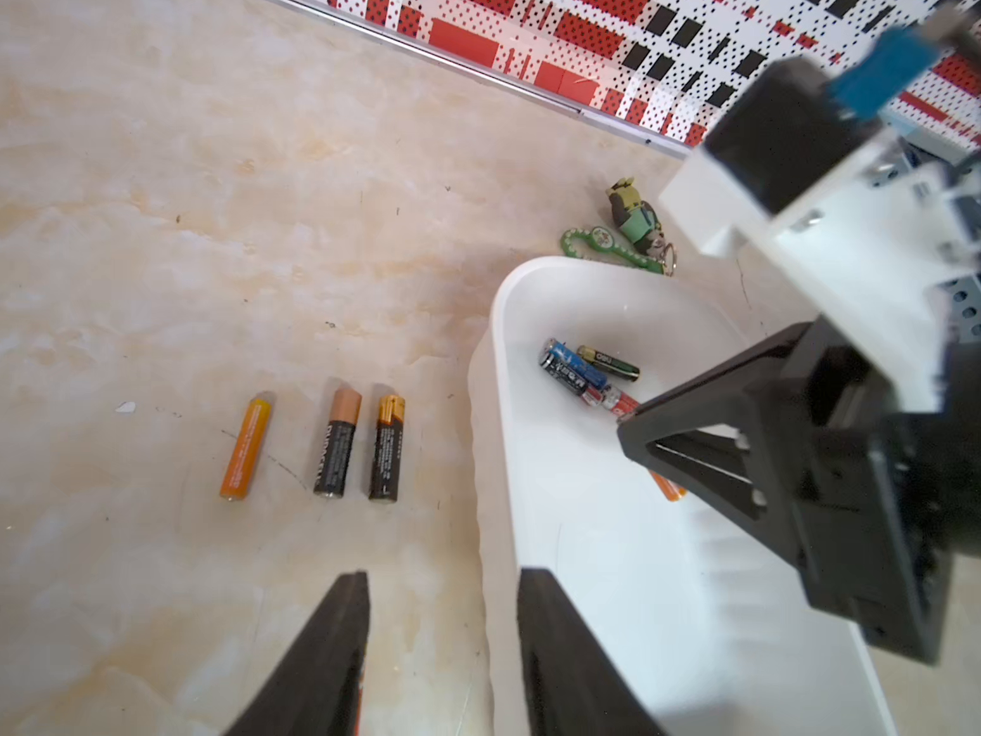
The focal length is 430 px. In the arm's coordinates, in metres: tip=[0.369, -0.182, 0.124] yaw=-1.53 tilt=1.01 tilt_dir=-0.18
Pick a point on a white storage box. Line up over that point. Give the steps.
White storage box: at (729, 658)
Spot straight below the gripper: (356, 597)
Error right in the image ≈ 0.206 m
Error up in the image ≈ -0.027 m
Image right, in the arm's axes = (cos(yaw), sin(yaw)) = (cos(-1.53), sin(-1.53)) = (0.041, -0.999)
Image up, in the arm's axes = (-sin(yaw), cos(yaw)) = (0.999, 0.041)
Move = error right × image right + error up × image up = 0.206 × (0.041, -0.999) + (-0.027) × (0.999, 0.041) = (-0.019, -0.207) m
Target = tip + move = (0.369, -0.182) + (-0.019, -0.207) = (0.350, -0.389) m
Distance to move = √((-0.019)² + (-0.207)²) = 0.208 m
Lined up before the move (within 0.02 m)? 0.208 ≥ 0.02, so no
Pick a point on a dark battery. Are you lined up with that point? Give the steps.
Dark battery: at (386, 462)
Spot straight below the gripper: (356, 597)
Error right in the image ≈ 0.007 m
Error up in the image ≈ 0.055 m
Image right, in the arm's axes = (cos(yaw), sin(yaw)) = (cos(-1.53), sin(-1.53)) = (0.041, -0.999)
Image up, in the arm's axes = (-sin(yaw), cos(yaw)) = (0.999, 0.041)
Move = error right × image right + error up × image up = 0.007 × (0.041, -0.999) + 0.055 × (0.999, 0.041) = (0.055, -0.005) m
Target = tip + move = (0.369, -0.182) + (0.055, -0.005) = (0.424, -0.187) m
Distance to move = √(0.055² + (-0.005)²) = 0.055 m
Lined up (within 0.02 m)? 0.055 ≥ 0.02, so no
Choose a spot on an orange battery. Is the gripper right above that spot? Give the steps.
Orange battery: at (234, 489)
Spot straight below the gripper: (356, 597)
Error right in the image ≈ -0.057 m
Error up in the image ≈ 0.039 m
Image right, in the arm's axes = (cos(yaw), sin(yaw)) = (cos(-1.53), sin(-1.53)) = (0.041, -0.999)
Image up, in the arm's axes = (-sin(yaw), cos(yaw)) = (0.999, 0.041)
Move = error right × image right + error up × image up = -0.057 × (0.041, -0.999) + 0.039 × (0.999, 0.041) = (0.037, 0.059) m
Target = tip + move = (0.369, -0.182) + (0.037, 0.059) = (0.406, -0.123) m
Distance to move = √(0.037² + 0.059²) = 0.070 m
Lined up (within 0.02 m)? 0.070 ≥ 0.02, so no
